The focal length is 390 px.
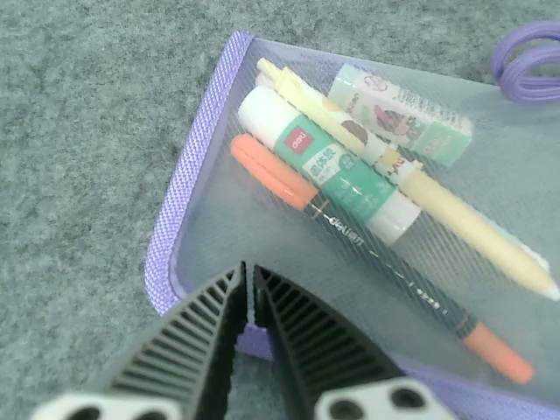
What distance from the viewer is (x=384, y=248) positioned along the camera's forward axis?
159 mm

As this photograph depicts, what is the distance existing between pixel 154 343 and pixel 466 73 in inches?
7.19

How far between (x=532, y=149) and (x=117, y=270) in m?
0.19

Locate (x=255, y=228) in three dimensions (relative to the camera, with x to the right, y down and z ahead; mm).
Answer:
(-10, 8, 164)

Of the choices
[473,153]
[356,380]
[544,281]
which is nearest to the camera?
[356,380]

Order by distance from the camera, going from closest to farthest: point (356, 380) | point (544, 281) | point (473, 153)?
point (356, 380) < point (544, 281) < point (473, 153)

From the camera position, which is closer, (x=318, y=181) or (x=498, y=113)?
(x=318, y=181)

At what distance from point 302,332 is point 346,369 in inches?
0.65

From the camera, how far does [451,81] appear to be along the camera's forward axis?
0.622 ft

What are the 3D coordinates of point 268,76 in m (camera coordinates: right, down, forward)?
(-0.005, -0.060, 0.177)

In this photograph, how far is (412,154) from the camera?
175 millimetres

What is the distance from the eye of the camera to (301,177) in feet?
0.52

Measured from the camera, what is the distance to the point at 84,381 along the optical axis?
14.4cm

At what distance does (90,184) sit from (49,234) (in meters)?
0.03

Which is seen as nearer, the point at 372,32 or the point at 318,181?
the point at 318,181

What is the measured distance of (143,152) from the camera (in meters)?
0.17

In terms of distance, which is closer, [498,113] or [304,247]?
[304,247]

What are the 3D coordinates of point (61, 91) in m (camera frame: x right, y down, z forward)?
(-0.100, -0.055, 0.182)

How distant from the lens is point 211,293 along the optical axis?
11.7 cm

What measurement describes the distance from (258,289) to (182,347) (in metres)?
0.03

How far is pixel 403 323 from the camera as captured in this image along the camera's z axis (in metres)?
0.15

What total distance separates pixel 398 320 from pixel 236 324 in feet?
0.23

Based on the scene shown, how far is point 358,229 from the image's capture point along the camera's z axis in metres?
0.16
